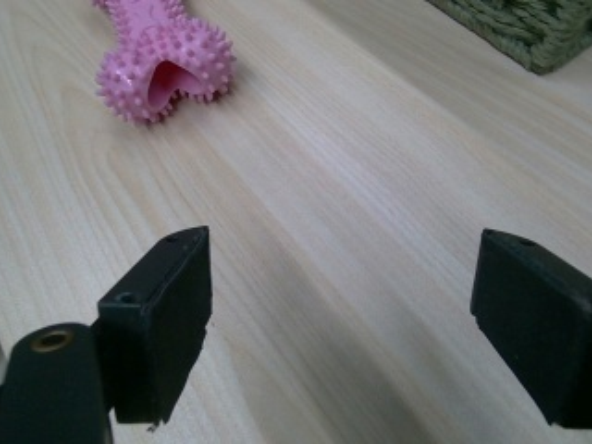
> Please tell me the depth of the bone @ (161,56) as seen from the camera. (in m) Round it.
Approx. 0.16m.
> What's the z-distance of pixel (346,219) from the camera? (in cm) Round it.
Approx. 15cm.
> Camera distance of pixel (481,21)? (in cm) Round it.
Approx. 17cm.
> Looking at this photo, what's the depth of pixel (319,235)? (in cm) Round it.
Approx. 15cm.
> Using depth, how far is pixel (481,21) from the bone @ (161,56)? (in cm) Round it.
Approx. 14cm.
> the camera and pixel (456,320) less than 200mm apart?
Yes.
